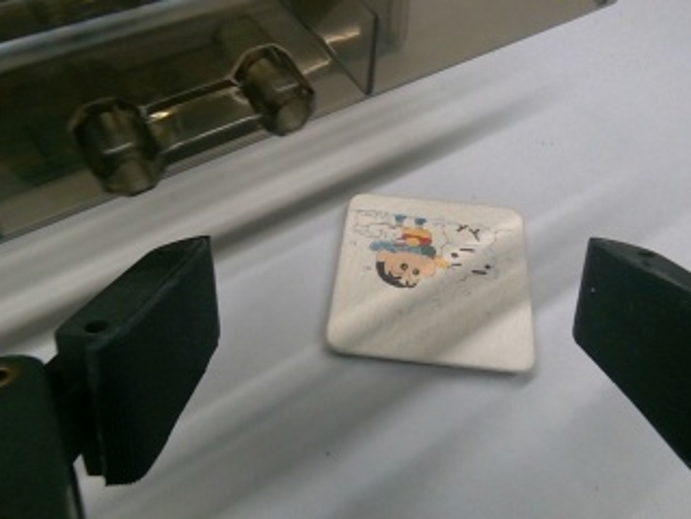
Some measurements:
Question: How wide is the square picture card @ column 432, row 282, so I know how far to open the claw?
Answer: 0.058m

Question: Estimate the camera's range to the square picture card @ column 432, row 282.
Answer: 0.140m

